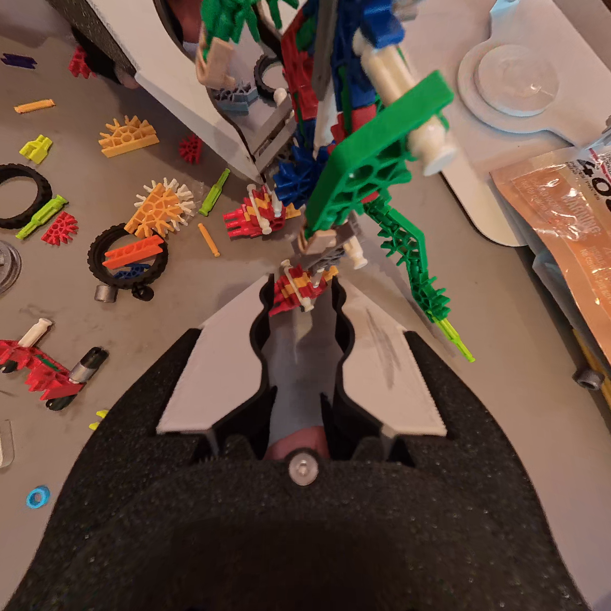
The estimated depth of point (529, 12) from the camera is 8.3 inches.
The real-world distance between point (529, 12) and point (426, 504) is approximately 14.1 inches.
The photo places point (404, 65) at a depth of 1.9 inches.
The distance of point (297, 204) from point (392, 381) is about 3.3 inches.
